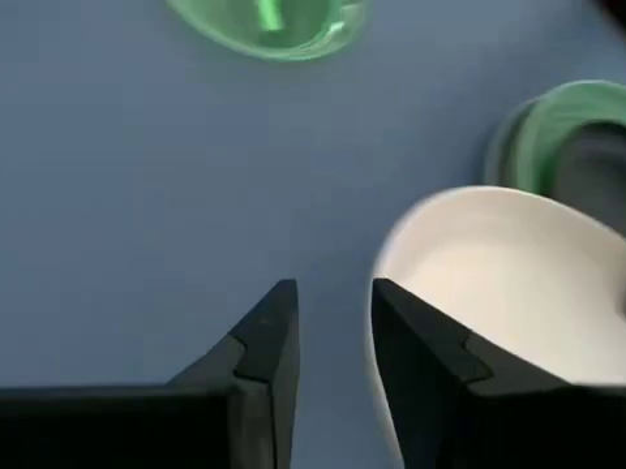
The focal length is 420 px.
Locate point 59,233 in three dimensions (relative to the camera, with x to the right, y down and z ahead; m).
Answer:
(-0.124, 0.000, 0.199)

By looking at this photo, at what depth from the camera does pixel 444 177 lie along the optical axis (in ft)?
1.07

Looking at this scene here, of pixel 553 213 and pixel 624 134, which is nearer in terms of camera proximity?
pixel 553 213

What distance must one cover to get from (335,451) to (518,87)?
0.35 meters

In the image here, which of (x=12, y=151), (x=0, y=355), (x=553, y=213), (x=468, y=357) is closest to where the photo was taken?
(x=468, y=357)

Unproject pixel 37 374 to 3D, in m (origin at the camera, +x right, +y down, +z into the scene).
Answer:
(-0.123, 0.062, 0.179)

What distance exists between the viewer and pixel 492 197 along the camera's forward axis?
0.22m

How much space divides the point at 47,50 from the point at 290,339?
0.773 ft

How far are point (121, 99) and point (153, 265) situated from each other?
0.10m

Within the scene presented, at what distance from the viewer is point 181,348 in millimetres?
209

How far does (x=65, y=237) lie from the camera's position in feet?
0.66

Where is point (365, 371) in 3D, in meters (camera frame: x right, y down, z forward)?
(0.030, 0.080, 0.248)

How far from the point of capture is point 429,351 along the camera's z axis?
70 mm

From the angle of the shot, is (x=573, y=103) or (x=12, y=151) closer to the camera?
(x=12, y=151)

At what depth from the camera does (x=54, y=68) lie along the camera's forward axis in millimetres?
221

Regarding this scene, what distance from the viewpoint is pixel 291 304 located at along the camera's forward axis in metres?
0.09

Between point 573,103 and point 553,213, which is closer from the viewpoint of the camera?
point 553,213

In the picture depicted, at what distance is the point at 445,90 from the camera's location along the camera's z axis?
36.0 cm

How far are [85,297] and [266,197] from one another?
0.11 meters

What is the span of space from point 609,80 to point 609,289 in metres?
0.35

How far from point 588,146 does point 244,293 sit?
325 millimetres

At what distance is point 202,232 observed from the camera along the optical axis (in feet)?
0.76

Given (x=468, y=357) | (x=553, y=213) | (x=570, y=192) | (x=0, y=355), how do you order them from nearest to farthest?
(x=468, y=357), (x=0, y=355), (x=553, y=213), (x=570, y=192)
